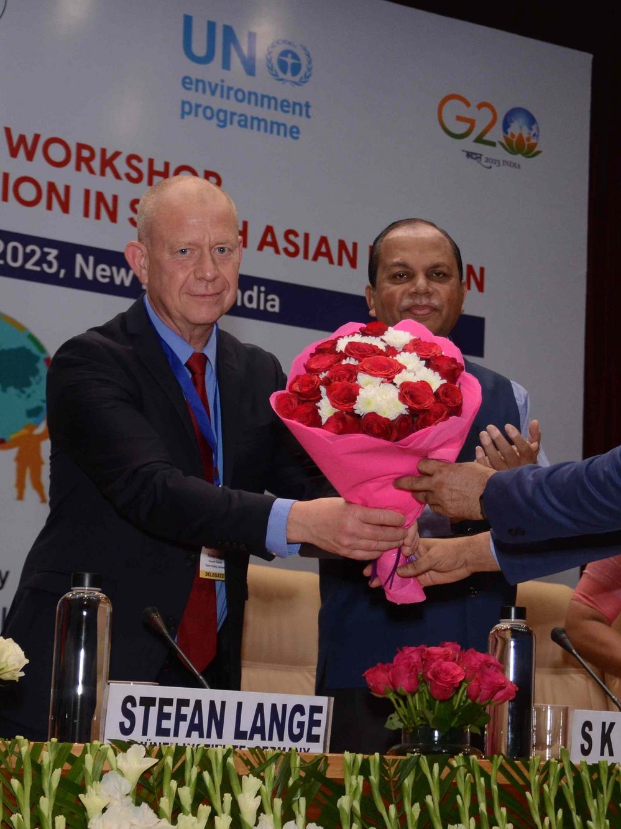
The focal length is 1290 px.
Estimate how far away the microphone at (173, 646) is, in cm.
205.3
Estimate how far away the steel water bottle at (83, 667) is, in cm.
193.4
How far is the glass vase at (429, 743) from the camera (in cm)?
195.0
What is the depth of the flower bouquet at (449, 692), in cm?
193.9
